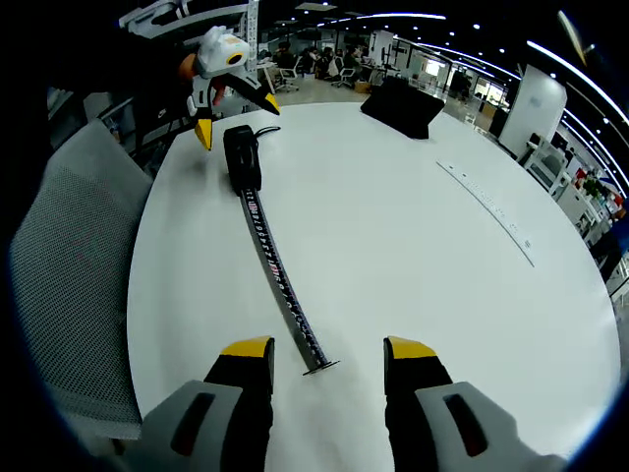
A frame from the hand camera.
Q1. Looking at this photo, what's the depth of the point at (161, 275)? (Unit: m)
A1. 0.19 m

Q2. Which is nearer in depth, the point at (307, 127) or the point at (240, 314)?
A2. The point at (240, 314)

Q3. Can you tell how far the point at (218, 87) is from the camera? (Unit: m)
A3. 0.26 m

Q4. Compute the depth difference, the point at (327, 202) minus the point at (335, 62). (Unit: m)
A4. -3.45 m

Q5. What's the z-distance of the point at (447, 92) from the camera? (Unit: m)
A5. 3.83 m

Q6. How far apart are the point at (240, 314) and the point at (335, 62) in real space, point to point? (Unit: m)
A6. 5.73 m

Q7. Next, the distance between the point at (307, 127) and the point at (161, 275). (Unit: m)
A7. 0.43 m

